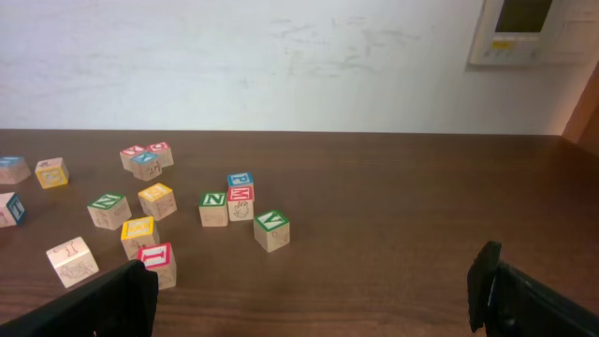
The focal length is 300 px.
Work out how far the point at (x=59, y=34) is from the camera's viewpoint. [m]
Around 0.534 meters.
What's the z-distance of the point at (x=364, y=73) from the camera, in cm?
The camera is 57.5 centimeters from the point at (x=364, y=73).
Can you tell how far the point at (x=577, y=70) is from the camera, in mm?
Looks like 580 millimeters.
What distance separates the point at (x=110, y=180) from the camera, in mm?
Around 455 millimeters.
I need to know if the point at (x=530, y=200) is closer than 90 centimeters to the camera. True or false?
true
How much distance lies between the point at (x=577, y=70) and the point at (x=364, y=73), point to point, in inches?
I get 16.3 inches.
